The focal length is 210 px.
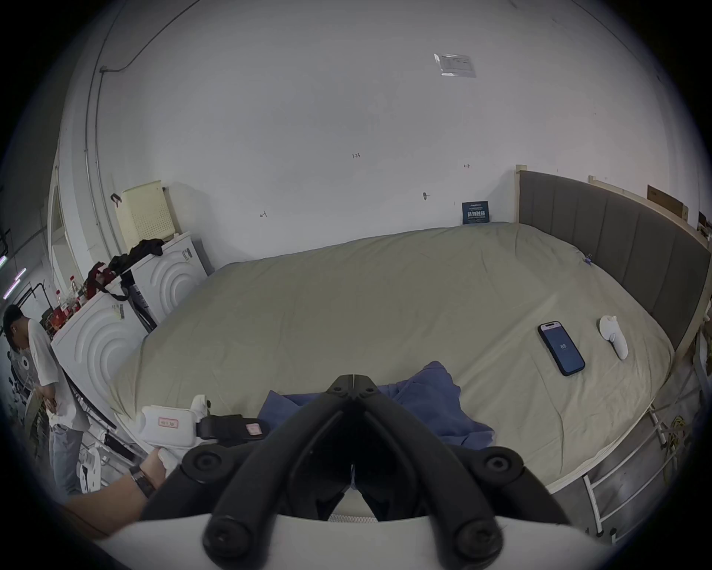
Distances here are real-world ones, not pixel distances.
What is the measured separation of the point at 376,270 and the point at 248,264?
2.827 feet

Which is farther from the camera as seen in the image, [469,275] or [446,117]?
[446,117]

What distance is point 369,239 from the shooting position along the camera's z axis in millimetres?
1126

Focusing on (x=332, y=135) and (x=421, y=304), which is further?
(x=332, y=135)

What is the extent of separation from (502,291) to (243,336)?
793 millimetres

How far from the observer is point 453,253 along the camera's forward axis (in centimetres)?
77.6

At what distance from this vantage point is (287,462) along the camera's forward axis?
4.4 centimetres

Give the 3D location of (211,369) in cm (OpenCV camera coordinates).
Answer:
(-41.5, 23.9, 48.2)

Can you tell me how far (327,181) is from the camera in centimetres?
108.8

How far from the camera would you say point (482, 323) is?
0.45 m

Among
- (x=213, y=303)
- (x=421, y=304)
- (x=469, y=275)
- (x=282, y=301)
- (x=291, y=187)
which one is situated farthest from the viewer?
(x=291, y=187)

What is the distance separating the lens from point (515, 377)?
0.30 m

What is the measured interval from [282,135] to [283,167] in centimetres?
19.8

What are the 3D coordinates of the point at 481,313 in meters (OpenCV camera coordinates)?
(0.317, 0.071, 0.472)

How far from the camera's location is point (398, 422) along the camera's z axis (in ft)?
0.21

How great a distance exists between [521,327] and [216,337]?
2.946ft

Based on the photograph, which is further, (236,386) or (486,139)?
(486,139)

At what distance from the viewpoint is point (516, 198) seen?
96.8 cm

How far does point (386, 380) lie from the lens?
1.268 ft

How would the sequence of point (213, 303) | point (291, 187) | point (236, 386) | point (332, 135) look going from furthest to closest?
point (291, 187) > point (332, 135) > point (213, 303) > point (236, 386)

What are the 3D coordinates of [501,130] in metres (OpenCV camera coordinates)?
(0.847, -0.899, 0.808)

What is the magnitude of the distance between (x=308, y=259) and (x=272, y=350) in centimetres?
60.7

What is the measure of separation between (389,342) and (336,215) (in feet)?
3.01
